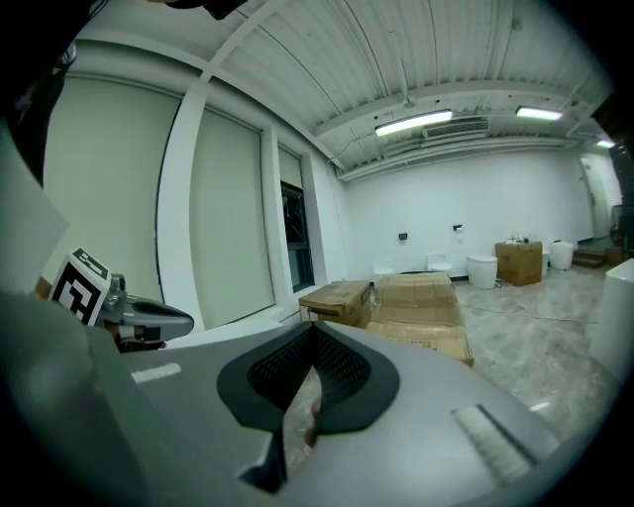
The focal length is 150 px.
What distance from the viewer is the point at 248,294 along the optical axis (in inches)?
50.83

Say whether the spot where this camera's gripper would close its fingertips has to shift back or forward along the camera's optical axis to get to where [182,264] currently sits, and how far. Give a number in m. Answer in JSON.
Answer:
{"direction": "forward", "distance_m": 0.651}

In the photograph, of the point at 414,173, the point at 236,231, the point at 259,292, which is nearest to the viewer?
the point at 236,231

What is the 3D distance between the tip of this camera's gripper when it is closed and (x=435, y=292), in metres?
1.049

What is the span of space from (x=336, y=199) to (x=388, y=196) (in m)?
1.114

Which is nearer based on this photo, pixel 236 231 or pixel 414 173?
pixel 236 231

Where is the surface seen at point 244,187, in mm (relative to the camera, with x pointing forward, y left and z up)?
(1365, 696, 642)

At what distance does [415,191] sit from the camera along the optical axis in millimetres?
2492

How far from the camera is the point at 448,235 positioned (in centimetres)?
223.9

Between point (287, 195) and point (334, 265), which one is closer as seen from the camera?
point (287, 195)

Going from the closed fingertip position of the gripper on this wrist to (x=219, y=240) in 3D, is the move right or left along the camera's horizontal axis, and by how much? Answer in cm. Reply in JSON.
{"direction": "left", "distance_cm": 77.6}

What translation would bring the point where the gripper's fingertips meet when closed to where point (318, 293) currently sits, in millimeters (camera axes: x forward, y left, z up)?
(1322, -54, -357)

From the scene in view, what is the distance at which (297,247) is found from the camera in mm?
2147

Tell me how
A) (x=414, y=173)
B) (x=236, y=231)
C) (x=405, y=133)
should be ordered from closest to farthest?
1. (x=236, y=231)
2. (x=405, y=133)
3. (x=414, y=173)

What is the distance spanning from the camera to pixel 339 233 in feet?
8.714

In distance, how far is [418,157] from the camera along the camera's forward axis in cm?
216.3

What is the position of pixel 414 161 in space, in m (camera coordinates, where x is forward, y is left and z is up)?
(2.366, -1.983, 1.763)

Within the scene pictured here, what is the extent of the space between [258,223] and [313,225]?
93.0 cm

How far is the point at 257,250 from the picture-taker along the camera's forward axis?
1437mm

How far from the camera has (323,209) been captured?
7.486ft

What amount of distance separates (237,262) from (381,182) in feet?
10.002

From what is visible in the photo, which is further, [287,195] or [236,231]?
[287,195]

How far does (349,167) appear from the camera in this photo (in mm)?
3118

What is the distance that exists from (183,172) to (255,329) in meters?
1.178

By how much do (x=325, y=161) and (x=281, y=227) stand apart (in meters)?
1.918

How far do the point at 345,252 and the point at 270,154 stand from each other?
1.997 meters

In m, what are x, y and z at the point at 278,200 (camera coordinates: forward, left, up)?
(1.506, 0.363, 0.535)
